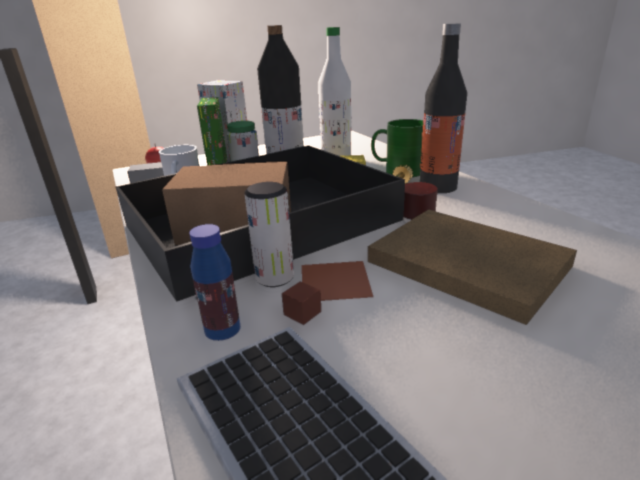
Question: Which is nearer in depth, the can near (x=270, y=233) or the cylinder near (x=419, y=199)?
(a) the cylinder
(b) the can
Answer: b

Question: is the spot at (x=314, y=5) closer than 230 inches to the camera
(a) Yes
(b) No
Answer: a

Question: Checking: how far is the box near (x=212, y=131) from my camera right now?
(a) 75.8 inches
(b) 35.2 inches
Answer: b

